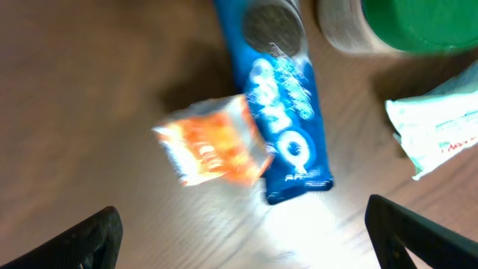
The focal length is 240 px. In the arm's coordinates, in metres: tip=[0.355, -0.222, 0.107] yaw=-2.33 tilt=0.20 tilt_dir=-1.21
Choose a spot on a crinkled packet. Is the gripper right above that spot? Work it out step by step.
Crinkled packet: at (208, 135)
Going straight down, the gripper lands at: (226, 153)
Error right in the picture ~ -0.013 m
Error up in the picture ~ 0.014 m
Picture right, in the arm's axes = (cos(yaw), sin(yaw)) = (cos(-2.33), sin(-2.33)) = (-0.688, -0.725)
Picture up, in the arm's axes = (-sin(yaw), cos(yaw)) = (0.725, -0.688)
Move = error right * picture right + error up * picture up = -0.013 * (-0.688, -0.725) + 0.014 * (0.725, -0.688) = (0.019, 0.000) m
New position = tip + move = (0.355, -0.222) + (0.019, 0.000) = (0.374, -0.222) m
Distance to move = sqrt(0.019**2 + 0.000**2) = 0.019 m
Lined up (within 0.02 m)? 0.019 < 0.02, so yes
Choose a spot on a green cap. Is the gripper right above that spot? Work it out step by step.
Green cap: at (422, 26)
Going straight down, the gripper lands at: (226, 153)
Error right in the picture ~ 0.098 m
Error up in the picture ~ 0.081 m
Picture right, in the arm's axes = (cos(yaw), sin(yaw)) = (cos(-2.33), sin(-2.33)) = (-0.688, -0.725)
Picture up, in the arm's axes = (-sin(yaw), cos(yaw)) = (0.725, -0.688)
Move = error right * picture right + error up * picture up = 0.098 * (-0.688, -0.725) + 0.081 * (0.725, -0.688) = (-0.009, -0.127) m
New position = tip + move = (0.355, -0.222) + (-0.009, -0.127) = (0.346, -0.349) m
Distance to move = sqrt((-0.009)**2 + (-0.127)**2) = 0.127 m
Lined up (within 0.02 m)? 0.127 >= 0.02, so no
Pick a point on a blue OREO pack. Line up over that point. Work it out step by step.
Blue OREO pack: at (261, 23)
Going straight down, the gripper lands at: (226, 153)
Error right in the picture ~ 0.025 m
Error up in the picture ~ 0.090 m
Picture right, in the arm's axes = (cos(yaw), sin(yaw)) = (cos(-2.33), sin(-2.33)) = (-0.688, -0.725)
Picture up, in the arm's axes = (-sin(yaw), cos(yaw)) = (0.725, -0.688)
Move = error right * picture right + error up * picture up = 0.025 * (-0.688, -0.725) + 0.090 * (0.725, -0.688) = (0.048, -0.080) m
New position = tip + move = (0.355, -0.222) + (0.048, -0.080) = (0.403, -0.302) m
Distance to move = sqrt(0.048**2 + (-0.080)**2) = 0.093 m
Lined up to begin with (within 0.02 m)? 0.093 >= 0.02, so no
